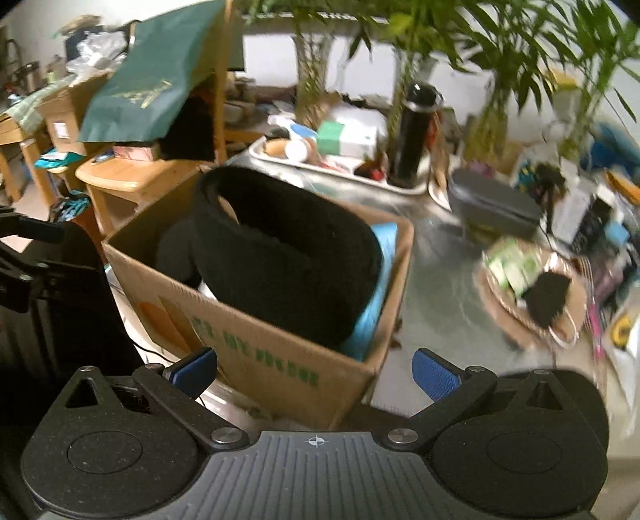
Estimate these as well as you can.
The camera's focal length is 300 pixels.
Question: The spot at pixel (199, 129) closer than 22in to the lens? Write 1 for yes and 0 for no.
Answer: 0

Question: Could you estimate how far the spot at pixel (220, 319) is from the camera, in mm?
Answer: Around 208mm.

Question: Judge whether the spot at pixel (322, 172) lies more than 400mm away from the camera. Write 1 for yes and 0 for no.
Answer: 1

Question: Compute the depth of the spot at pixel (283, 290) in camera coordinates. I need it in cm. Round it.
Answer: 16cm from the camera.

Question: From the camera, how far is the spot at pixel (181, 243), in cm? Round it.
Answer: 28cm or so.

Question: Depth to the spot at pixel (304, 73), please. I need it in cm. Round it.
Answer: Its depth is about 65cm.

